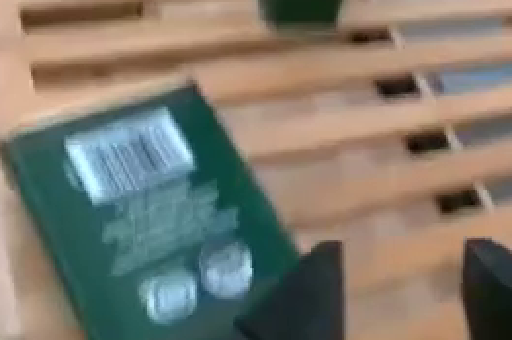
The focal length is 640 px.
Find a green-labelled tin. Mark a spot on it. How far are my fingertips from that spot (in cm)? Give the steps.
Where the fingertips would meet: at (401, 277), depth ≈ 10.9 cm
Green-labelled tin: at (167, 241), depth ≈ 16.3 cm
Forward = object depth − fingertip depth = 16.3 − 10.9 = 5.4 cm
Right of the fingertips ≈ -5.5 cm
Down from the fingertips ≈ 0.0 cm
Distance = √(forward² + right² + down²) = √(5.4² + (-5.5)² + 0.0²) = 7.7 cm
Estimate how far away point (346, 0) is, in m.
0.27
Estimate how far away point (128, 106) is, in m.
0.18
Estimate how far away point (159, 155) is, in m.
0.17
